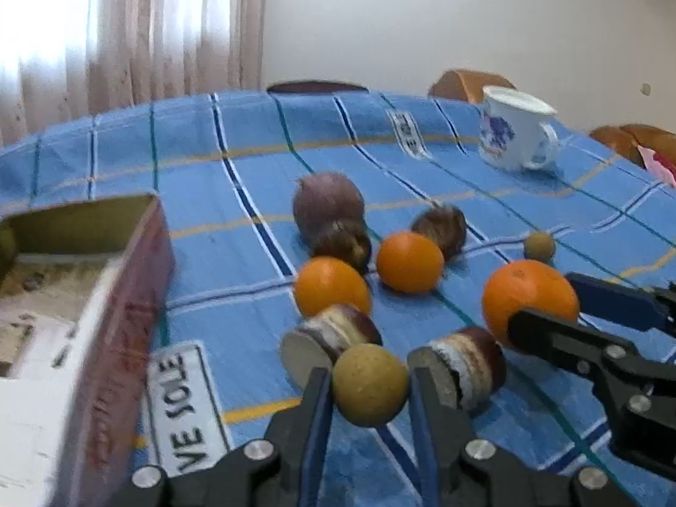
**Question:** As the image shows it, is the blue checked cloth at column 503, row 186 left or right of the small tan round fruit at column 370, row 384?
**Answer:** right

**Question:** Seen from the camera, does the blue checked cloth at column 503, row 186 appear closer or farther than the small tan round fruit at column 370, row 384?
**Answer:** farther

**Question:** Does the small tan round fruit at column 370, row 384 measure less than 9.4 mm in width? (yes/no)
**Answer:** no

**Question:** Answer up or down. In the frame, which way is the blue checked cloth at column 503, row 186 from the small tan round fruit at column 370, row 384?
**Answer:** up

